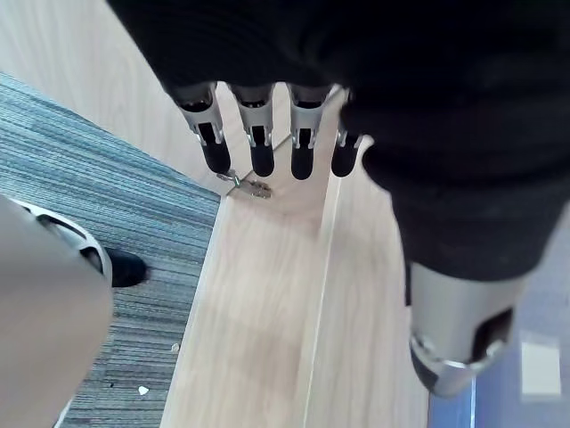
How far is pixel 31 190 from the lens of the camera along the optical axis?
1.569 feet

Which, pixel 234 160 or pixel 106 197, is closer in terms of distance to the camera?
pixel 234 160

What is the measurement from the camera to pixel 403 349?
8.58 inches

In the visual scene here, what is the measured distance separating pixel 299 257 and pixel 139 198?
366 mm

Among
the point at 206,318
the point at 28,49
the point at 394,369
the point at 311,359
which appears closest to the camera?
the point at 311,359

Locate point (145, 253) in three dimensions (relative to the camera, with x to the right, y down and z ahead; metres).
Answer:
(-0.301, 0.065, 0.550)

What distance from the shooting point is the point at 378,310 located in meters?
0.213

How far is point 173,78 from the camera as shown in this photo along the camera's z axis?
0.073 metres

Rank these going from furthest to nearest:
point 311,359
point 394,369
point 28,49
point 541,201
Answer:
point 28,49, point 394,369, point 311,359, point 541,201

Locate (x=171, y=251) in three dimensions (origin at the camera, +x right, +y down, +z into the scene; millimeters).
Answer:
(-259, 62, 574)

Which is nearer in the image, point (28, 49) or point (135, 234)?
point (28, 49)

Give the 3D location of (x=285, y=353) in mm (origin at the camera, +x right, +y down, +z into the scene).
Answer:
(-18, 283, 581)

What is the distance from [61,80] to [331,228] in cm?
47.4

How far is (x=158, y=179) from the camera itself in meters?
0.585

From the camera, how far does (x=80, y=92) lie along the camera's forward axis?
1.361 feet

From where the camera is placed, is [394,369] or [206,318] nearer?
[394,369]

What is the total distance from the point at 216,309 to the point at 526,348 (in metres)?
0.466

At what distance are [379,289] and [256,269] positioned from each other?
0.397 meters

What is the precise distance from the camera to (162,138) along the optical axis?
1.495 ft

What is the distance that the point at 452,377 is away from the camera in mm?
71

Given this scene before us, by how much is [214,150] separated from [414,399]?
0.775 ft

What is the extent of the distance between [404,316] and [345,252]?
79 mm

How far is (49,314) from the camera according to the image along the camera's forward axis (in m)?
0.167
